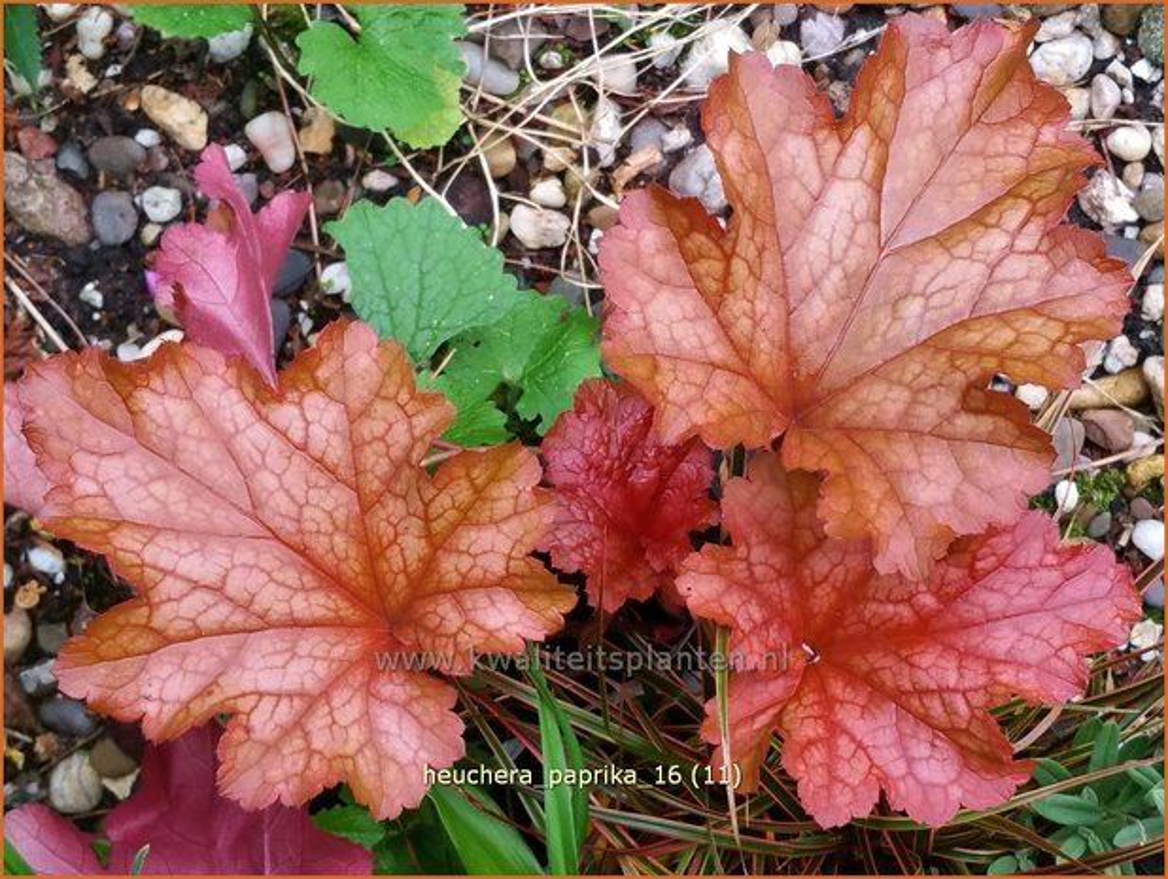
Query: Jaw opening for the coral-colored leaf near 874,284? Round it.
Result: Around 9 centimeters across.
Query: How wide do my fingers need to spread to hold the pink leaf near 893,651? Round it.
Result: Maybe 8 centimeters.
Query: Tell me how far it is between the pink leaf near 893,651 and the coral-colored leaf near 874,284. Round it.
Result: That's roughly 7 centimeters.
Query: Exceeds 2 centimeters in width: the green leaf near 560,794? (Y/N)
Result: N
